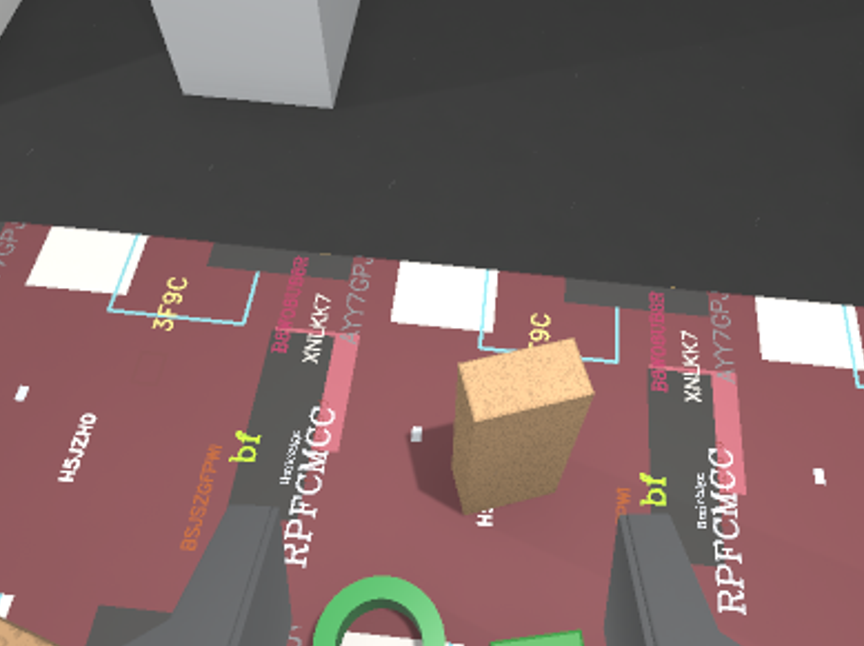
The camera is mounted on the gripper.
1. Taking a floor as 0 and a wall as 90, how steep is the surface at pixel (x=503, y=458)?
Roughly 90 deg.
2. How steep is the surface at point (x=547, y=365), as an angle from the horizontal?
Roughly 0 deg.
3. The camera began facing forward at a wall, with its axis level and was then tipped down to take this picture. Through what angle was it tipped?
Roughly 61 deg.
